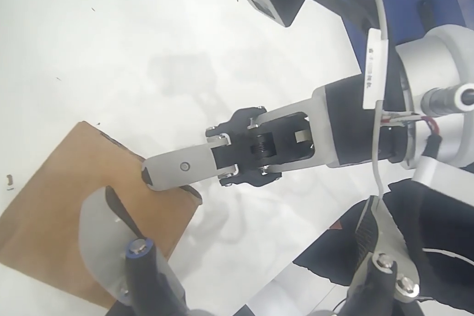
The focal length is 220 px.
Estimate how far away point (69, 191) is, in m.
0.11
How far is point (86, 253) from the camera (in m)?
0.07
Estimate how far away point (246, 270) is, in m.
0.25
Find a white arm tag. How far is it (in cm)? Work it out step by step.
Location: (376, 54)
Edges: (373, 108), (378, 29)
Span in the image = sqrt((378 - 373)^2 + (108 - 29)^2) = 79 px
Physical span ≈ 3.5 cm
Distance = focal length * physical span / span in the image = 220 * 3.5 / 79 = 9.7 cm
